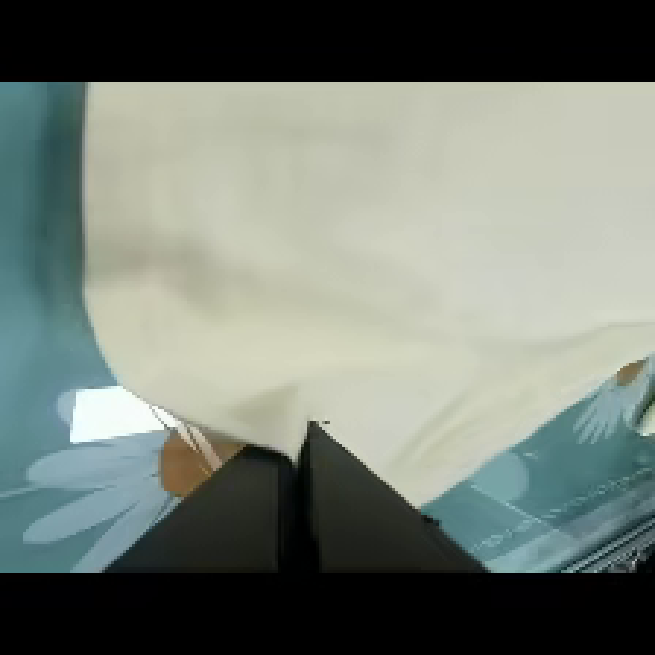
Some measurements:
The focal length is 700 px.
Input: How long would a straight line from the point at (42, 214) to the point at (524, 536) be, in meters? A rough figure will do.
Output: approx 0.38 m
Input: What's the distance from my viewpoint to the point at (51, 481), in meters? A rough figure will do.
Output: It's roughly 0.20 m from the lens.
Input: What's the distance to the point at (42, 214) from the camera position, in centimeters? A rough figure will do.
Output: 16 cm, roughly.
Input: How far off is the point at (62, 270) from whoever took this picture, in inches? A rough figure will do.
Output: Roughly 7 in.
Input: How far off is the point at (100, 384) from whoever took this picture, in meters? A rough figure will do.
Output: The camera is 0.19 m from the point at (100, 384).
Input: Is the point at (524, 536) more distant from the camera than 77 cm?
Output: no
